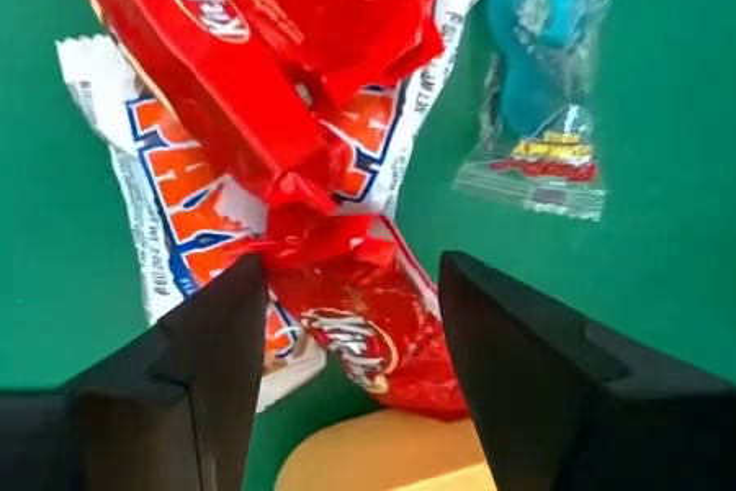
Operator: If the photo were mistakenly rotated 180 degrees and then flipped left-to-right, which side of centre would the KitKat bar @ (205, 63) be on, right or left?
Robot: Left
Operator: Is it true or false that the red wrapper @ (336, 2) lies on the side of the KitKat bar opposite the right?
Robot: False
